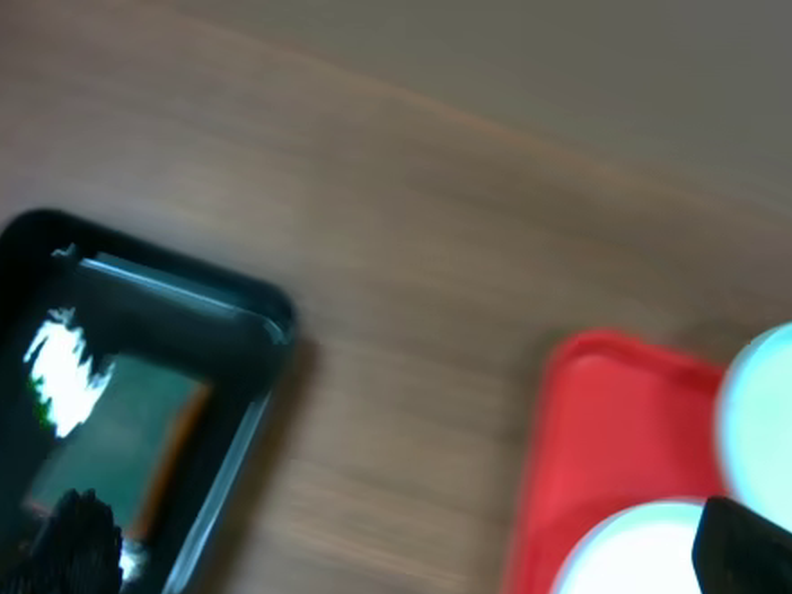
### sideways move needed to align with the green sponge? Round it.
15 centimetres left.

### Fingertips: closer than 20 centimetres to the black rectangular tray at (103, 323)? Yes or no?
No.

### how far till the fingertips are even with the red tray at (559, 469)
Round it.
23 centimetres.

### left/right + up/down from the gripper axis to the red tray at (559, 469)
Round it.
10 centimetres right / 18 centimetres down.

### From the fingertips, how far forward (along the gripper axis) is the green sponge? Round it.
19 centimetres.

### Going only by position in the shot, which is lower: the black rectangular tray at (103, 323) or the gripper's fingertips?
The gripper's fingertips.

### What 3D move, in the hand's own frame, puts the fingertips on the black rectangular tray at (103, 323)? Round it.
19 centimetres left / 9 centimetres down / 26 centimetres forward.

